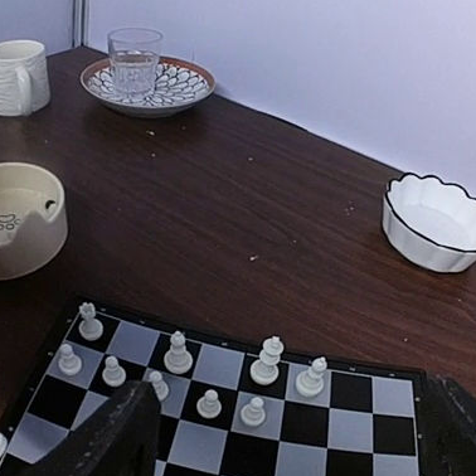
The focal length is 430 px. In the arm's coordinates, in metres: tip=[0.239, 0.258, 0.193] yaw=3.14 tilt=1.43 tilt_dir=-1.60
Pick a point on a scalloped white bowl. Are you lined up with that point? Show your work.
Scalloped white bowl: pixel (441, 227)
Where the gripper would land if lowered vertically: below the image
Offset right in the image ≈ 0.221 m
Offset up in the image ≈ 0.336 m
Image right, in the arm's axes = (cos(yaw), sin(yaw)) = (cos(3.14), sin(3.14)) = (-1.000, 0.002)
Image up, in the arm's axes = (-sin(yaw), cos(yaw)) = (-0.002, -1.000)
Move = offset right × image right + offset up × image up = 0.221 × (-1.000, 0.002) + 0.336 × (-0.002, -1.000) = (-0.222, -0.336) m
New position = tip + move = (0.239, 0.258) + (-0.222, -0.336) = (0.017, -0.078) m
Length of the move = √((-0.222)² + (-0.336)²) = 0.403 m
Lined up (within 0.02 m)? 0.403 ≥ 0.02, so no
